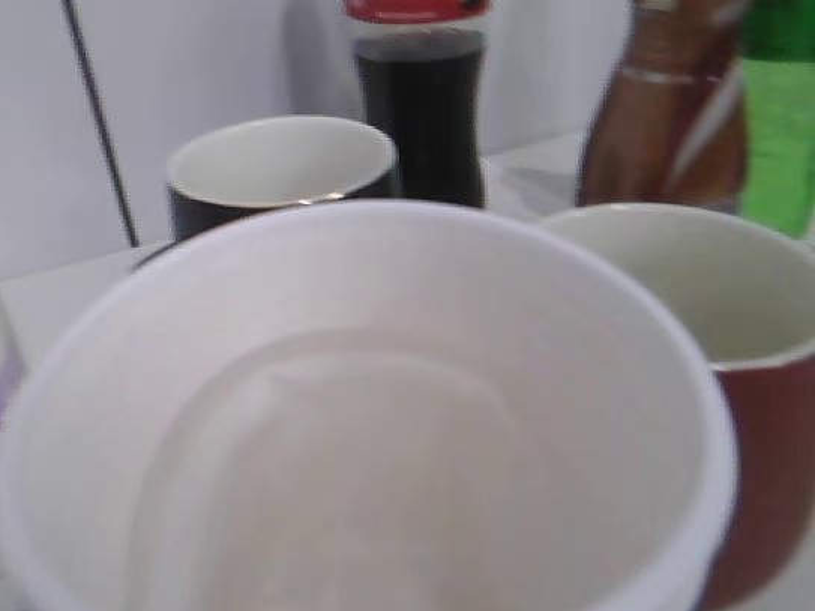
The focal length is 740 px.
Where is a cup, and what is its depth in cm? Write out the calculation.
Pixel: (736, 281)
Edge pixels: (662, 204), (802, 534)
Apparent size = √((802 - 662)² + (534 - 204)²) = 358 px
Physical size ≈ 9.3 cm
Depth = focal length · physical size / apparent size = 740 · 9.3 / 358 = 19.2 cm
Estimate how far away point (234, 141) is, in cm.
28.2
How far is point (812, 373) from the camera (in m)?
0.152
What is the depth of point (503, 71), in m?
0.444
